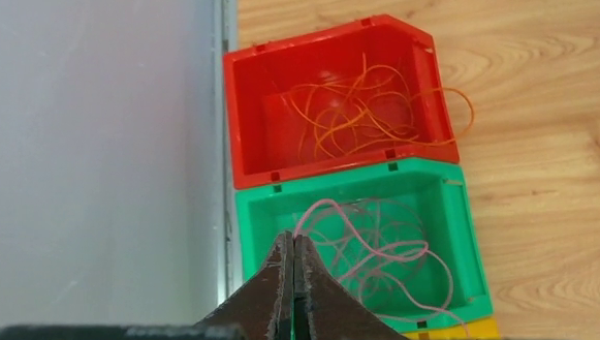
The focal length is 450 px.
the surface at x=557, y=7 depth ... 16.3 inches
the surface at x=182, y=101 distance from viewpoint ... 17.2 inches
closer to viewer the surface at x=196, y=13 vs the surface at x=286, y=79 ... the surface at x=286, y=79
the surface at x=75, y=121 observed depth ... 11.2 inches
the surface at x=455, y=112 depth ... 16.2 inches
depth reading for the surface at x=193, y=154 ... 17.8 inches
